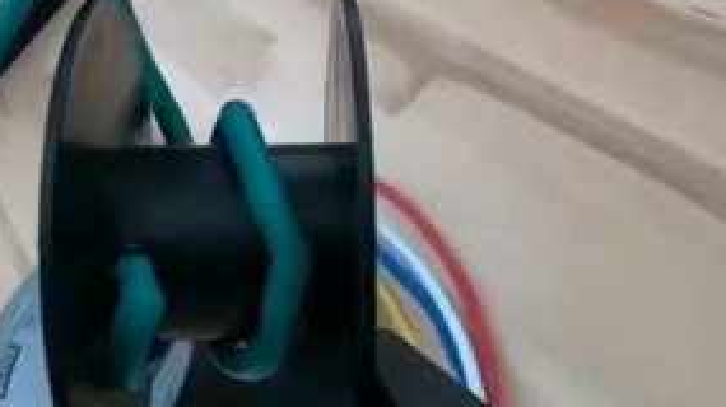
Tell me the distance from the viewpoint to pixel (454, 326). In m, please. Relative to the camera, pixel (454, 326) sits at a depth of 0.274 meters.
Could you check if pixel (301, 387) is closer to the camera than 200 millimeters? Yes
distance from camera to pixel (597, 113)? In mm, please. In this image, the depth of pixel (597, 113) is roughly 298 millimeters.
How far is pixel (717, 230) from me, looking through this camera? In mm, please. From where the picture was taken, pixel (717, 230) is about 255 millimeters away.
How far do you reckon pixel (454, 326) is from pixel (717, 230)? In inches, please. Going straight from pixel (454, 326) to pixel (717, 230) covers 3.3 inches.
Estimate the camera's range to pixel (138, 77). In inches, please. The camera is separated from pixel (138, 77) by 5.3 inches.
